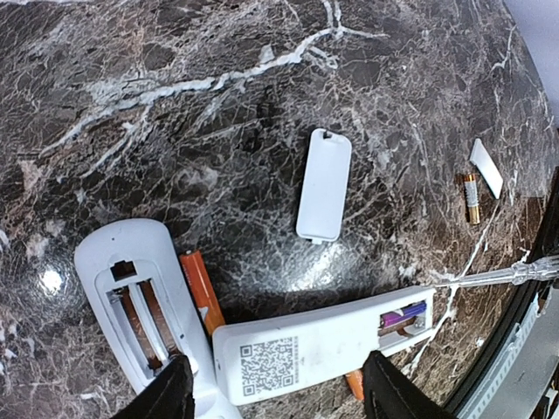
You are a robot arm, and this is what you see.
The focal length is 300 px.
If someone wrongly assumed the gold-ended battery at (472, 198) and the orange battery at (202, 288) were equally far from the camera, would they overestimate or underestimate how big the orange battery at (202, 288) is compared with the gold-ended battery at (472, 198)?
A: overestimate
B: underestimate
A
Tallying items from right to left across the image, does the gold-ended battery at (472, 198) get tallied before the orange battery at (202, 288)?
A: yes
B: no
A
